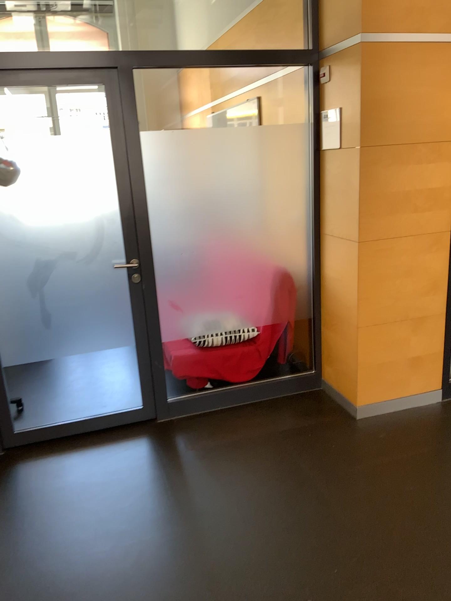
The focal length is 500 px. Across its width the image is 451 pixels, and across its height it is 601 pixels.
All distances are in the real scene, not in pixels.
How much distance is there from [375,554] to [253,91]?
3.20m

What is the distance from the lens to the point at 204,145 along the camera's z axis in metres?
2.86

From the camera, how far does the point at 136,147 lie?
2.74m

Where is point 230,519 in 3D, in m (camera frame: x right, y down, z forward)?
(0.03, 1.01, 2.24)

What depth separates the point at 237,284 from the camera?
10.3ft

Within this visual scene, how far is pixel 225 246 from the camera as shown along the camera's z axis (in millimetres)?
3045

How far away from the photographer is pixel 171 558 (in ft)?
6.68

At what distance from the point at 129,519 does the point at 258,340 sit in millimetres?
1425

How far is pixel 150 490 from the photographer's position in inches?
97.3

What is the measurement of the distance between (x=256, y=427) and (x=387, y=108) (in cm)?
193

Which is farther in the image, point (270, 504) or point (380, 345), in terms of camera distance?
point (380, 345)

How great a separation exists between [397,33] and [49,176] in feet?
6.41

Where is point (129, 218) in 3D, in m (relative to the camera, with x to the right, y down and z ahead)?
(-0.54, -0.43, 2.82)

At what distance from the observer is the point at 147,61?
267 cm

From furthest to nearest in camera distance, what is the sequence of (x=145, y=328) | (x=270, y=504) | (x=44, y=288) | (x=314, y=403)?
(x=314, y=403) > (x=145, y=328) > (x=44, y=288) > (x=270, y=504)

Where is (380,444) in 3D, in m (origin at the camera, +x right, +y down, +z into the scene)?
(0.86, 0.82, 2.74)

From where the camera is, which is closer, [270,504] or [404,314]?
[270,504]

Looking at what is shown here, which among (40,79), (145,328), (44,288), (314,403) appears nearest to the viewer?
(40,79)

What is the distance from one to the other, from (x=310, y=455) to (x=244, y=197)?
4.99ft

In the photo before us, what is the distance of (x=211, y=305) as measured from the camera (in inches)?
122

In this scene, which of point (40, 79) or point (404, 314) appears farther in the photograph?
point (404, 314)

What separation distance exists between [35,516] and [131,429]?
0.80 metres

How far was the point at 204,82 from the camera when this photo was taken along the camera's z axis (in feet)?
15.2
